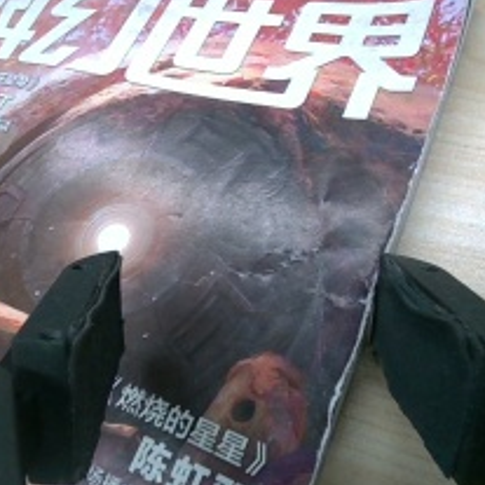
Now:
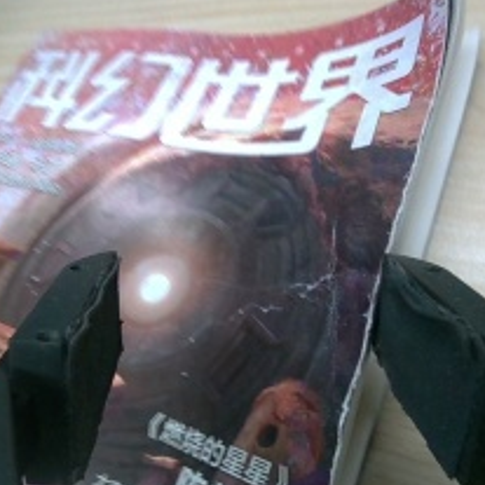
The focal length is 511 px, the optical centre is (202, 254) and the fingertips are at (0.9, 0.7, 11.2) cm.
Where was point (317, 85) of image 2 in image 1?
[304, 36]
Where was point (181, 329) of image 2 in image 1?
[143, 285]
